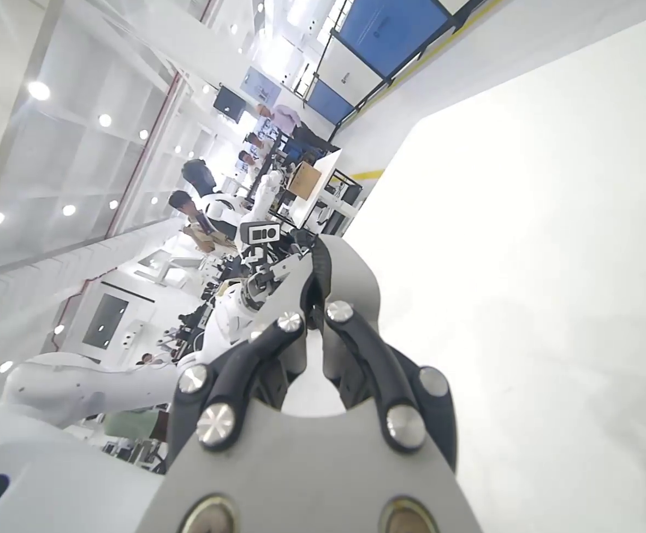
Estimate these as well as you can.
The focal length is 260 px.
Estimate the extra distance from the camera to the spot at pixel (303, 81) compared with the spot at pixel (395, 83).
About 1.46 metres
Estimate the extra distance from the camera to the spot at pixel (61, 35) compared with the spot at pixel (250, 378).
About 2.19 metres
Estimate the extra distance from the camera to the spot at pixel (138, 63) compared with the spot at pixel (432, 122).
About 2.61 metres
